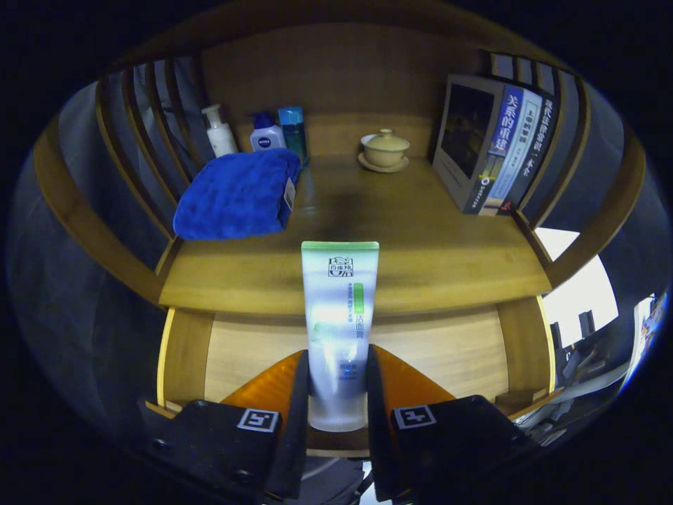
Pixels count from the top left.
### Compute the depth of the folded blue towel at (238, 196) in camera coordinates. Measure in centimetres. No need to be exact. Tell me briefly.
The depth is 26 cm.

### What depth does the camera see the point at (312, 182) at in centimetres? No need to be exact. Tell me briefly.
Approximately 34 cm.

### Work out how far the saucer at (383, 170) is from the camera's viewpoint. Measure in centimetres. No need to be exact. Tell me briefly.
35 cm or so.

